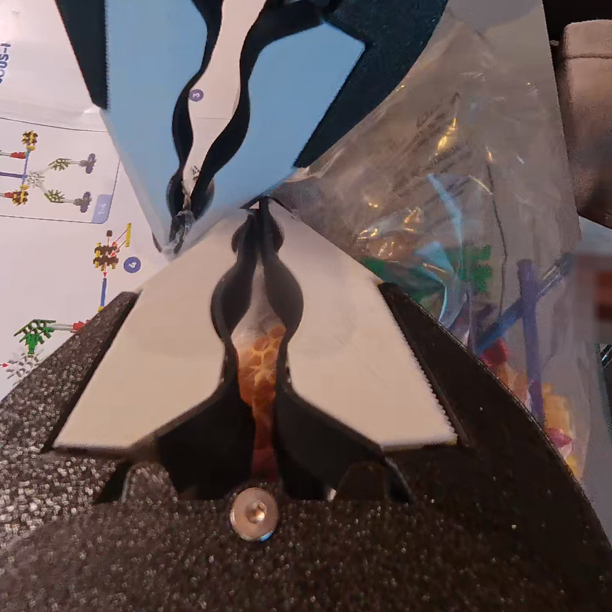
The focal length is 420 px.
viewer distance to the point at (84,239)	0.161 meters.
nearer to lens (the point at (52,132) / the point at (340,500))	The point at (340,500).
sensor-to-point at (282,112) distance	0.110 meters.
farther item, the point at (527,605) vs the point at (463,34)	The point at (463,34).
